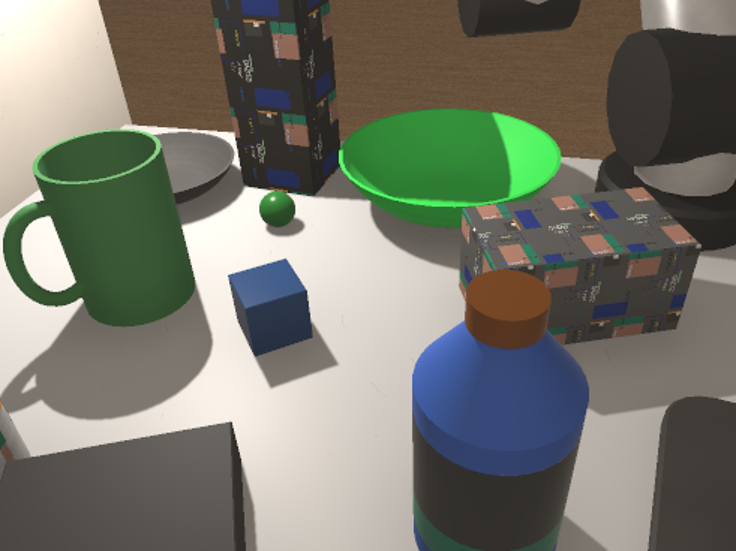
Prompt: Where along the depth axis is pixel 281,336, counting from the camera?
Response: 426 mm.

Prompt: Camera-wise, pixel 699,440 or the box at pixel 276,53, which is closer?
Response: Pixel 699,440.

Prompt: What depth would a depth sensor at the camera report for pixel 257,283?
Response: 423 mm.

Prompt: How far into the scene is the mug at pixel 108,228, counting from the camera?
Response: 412 mm.

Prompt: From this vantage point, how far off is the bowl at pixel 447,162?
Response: 616 mm.

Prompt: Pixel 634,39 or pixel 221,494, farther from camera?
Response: Pixel 634,39.

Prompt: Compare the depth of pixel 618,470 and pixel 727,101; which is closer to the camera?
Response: Pixel 618,470.

